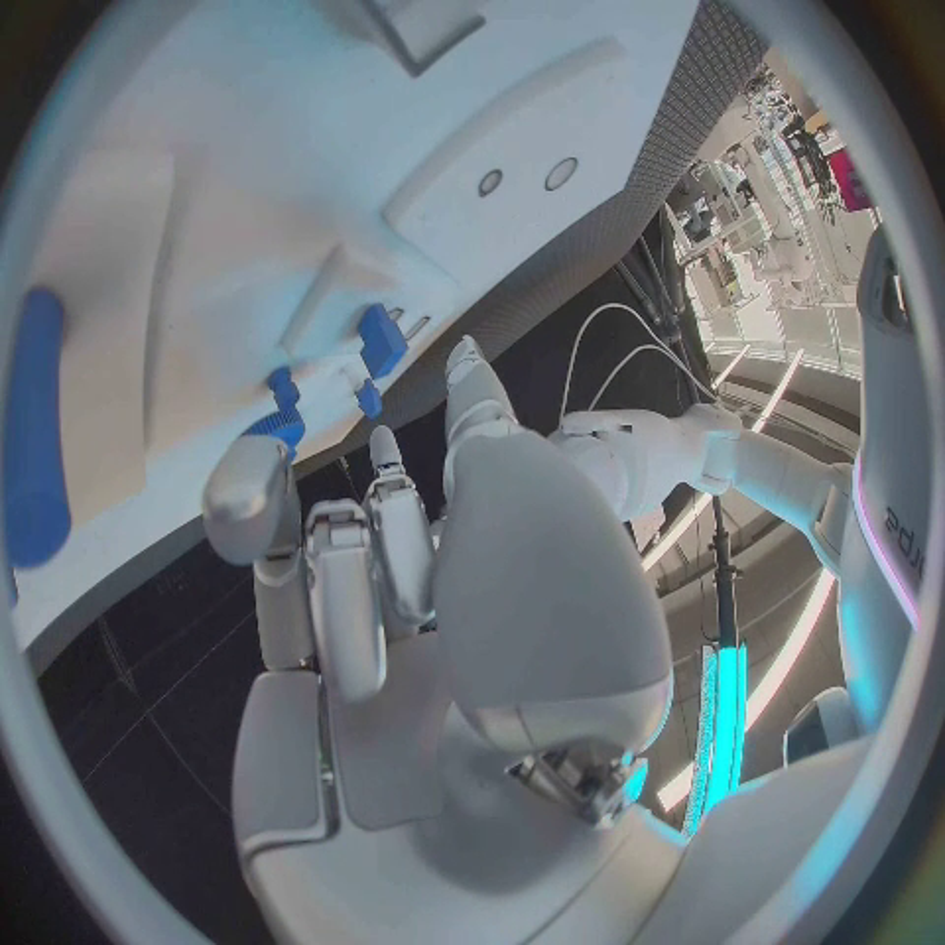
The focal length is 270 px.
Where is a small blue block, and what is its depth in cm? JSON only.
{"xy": [384, 343], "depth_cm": 12.0}
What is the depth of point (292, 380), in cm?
13.6
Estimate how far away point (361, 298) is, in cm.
11.1
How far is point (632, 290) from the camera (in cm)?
53.0
